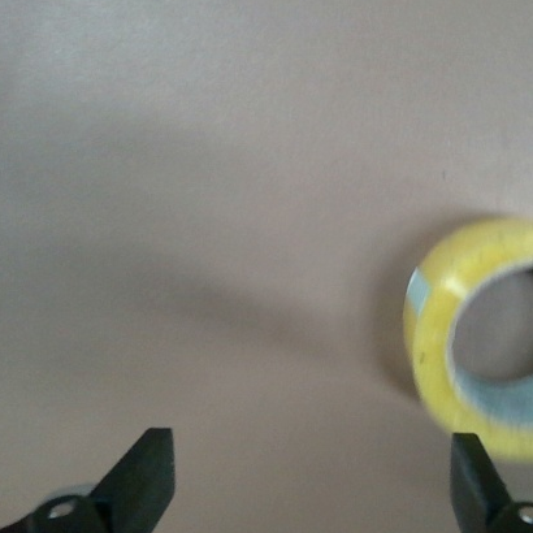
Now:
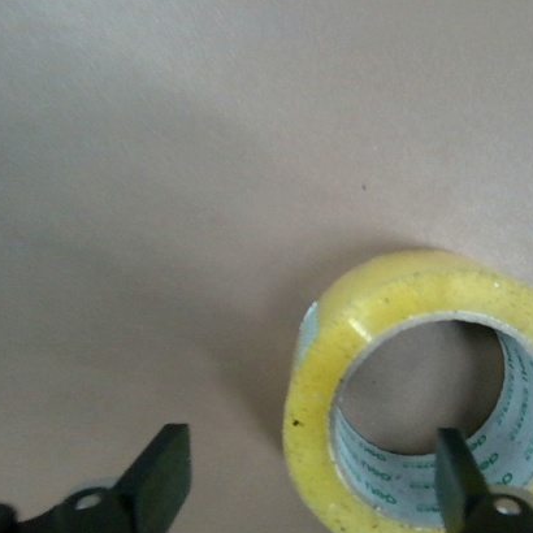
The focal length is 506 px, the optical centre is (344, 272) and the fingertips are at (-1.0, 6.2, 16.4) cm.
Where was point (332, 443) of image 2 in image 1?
[450, 371]
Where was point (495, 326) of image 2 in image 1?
out of view
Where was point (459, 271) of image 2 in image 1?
[532, 228]
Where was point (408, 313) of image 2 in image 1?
[498, 266]
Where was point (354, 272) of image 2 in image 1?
[445, 241]
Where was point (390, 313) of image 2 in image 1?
[483, 268]
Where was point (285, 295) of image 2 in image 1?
[390, 268]
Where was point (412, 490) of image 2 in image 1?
[514, 406]
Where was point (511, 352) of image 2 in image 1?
out of view
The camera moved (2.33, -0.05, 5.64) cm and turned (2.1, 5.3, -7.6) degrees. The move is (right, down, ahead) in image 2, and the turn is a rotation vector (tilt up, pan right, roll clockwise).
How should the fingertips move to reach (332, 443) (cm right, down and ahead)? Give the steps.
Match in image 1: (450, 371)
Lens distortion: small
Corrected for the turn = (450, 371) rotated by (-2.1, -5.3, 7.6) degrees = (388, 399)
Shift in x = 388 - 332 = 56 px
Pixels from centre = 388 - 344 = 44 px
Depth = (focal length * move right - pixels from centre * move ahead) / shift = (506 * 2.33 - 44 * 5.64) / 56 = (1178.98 - 248.16) / 56 = 930.82 / 56 = 16.6 cm
Right of the camera = (x - centre x) * depth / focal length = (332 - 344) * 16.6 / 506 = -0.4 cm
Down from the camera = (y - centre y) * depth / focal length = (443 - 272) * 16.6 / 506 = 5.6 cm
Offset = (right, down, depth) - fingertips = (-0.4, 5.6, 16.6) - (-1.0, 6.2, 16.4) = (0.6, -0.6, 0.2) cm
Between the fingers? yes
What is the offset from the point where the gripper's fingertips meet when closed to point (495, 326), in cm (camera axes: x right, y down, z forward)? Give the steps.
Match in image 1: out of view, so can't triangulate
Depth: about 15.9 cm
Right of the camera = (x - centre x) * depth / focal length = (495 - 344) * 15.9 / 506 = 4.7 cm
Down from the camera = (y - centre y) * depth / focal length = (326 - 272) * 15.9 / 506 = 1.7 cm
Offset = (right, down, depth) - fingertips = (4.7, 1.7, 15.9) - (-1.0, 6.2, 16.4) = (5.7, -4.5, -0.5) cm
Between the fingers? no
